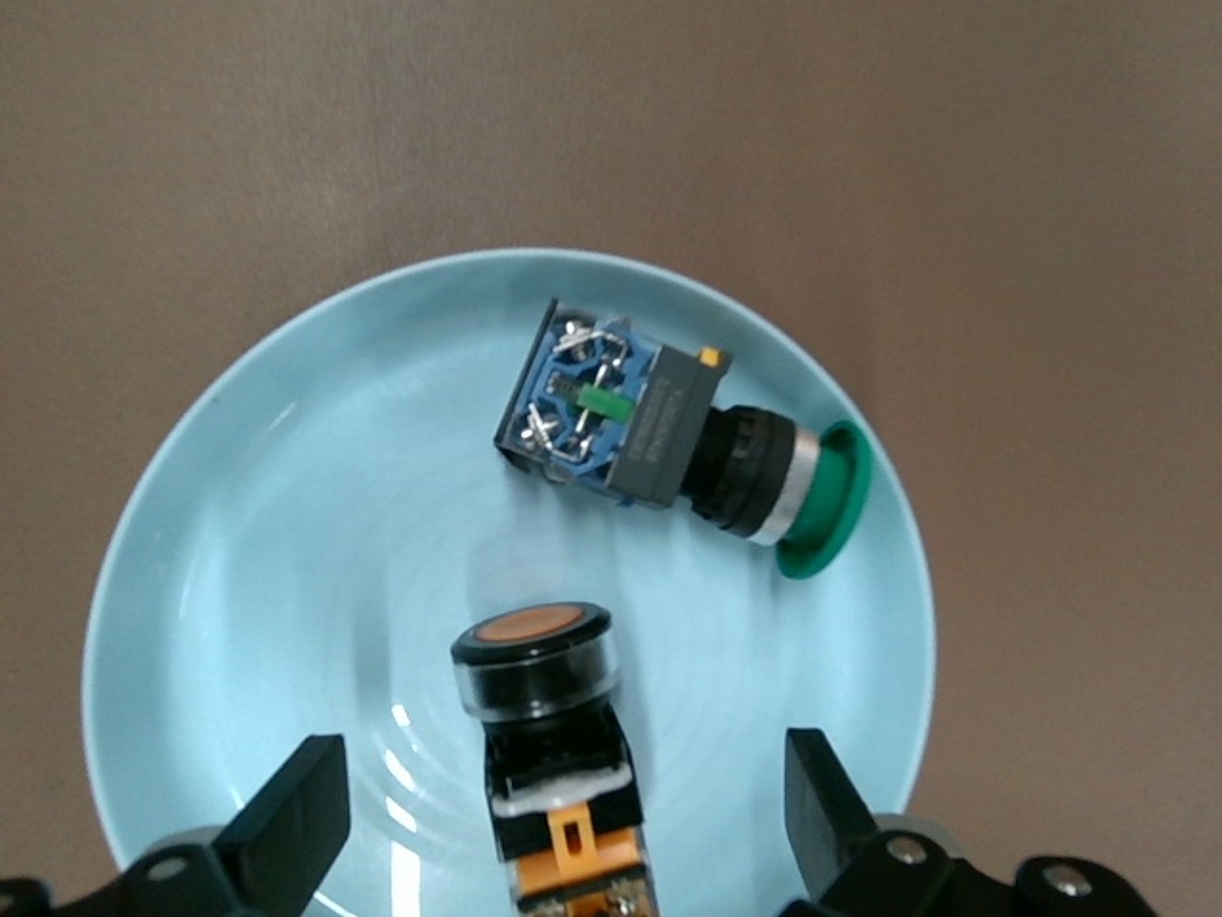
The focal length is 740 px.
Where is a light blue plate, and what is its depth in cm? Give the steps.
Pixel: (329, 516)
Endpoints: (100, 583), (927, 583)
Span in pixels = 927 − 100 = 827 px
True span ≈ 17.9 cm
Distance = focal length × true span / span in pixels = 740 × 17.9 / 827 = 16.0 cm
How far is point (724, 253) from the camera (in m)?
0.188
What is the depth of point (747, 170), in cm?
18.9
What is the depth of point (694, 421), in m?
0.156
